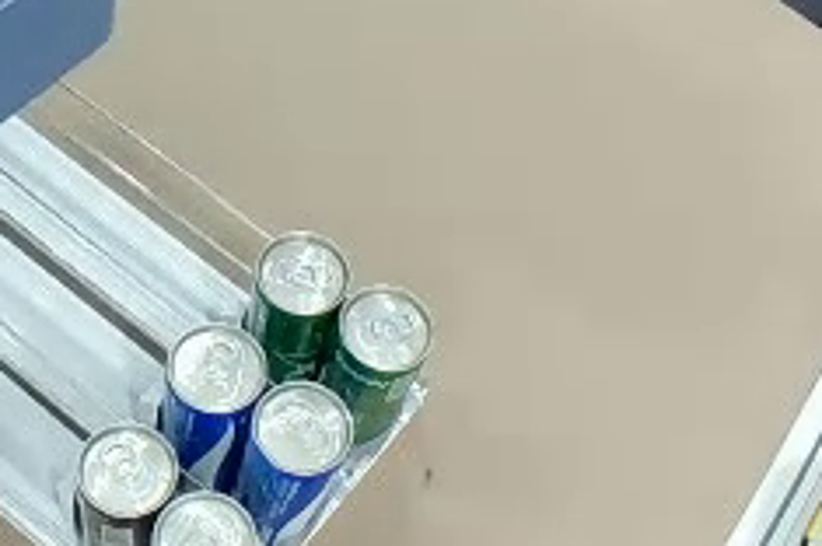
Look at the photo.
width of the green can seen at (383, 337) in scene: 0.05 m.
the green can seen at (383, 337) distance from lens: 0.66 m.
